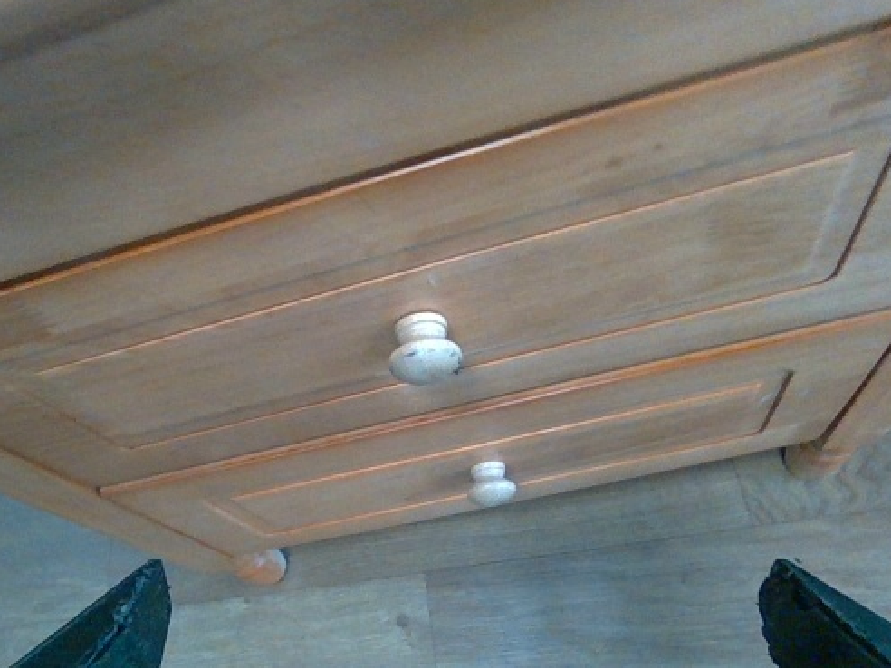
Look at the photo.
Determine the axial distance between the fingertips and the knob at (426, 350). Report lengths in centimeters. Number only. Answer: 13.8
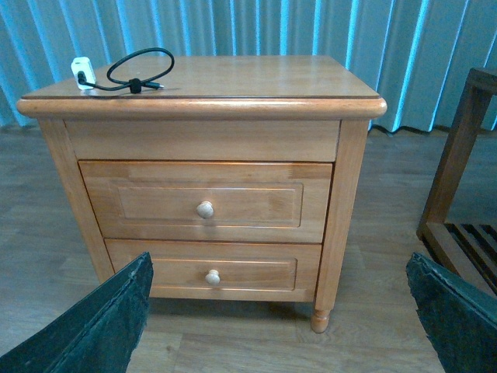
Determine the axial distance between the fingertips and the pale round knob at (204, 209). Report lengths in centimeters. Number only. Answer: 30.7
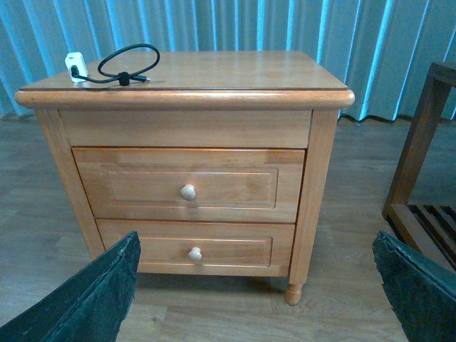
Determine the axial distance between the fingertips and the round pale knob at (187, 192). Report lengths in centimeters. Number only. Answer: 30.6
